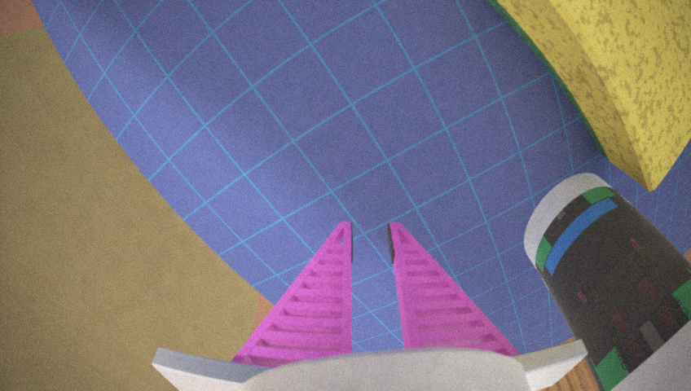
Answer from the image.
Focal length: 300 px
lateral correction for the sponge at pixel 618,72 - Right
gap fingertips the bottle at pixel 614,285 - 4 inches
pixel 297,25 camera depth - 4 inches
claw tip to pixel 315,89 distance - 2 inches
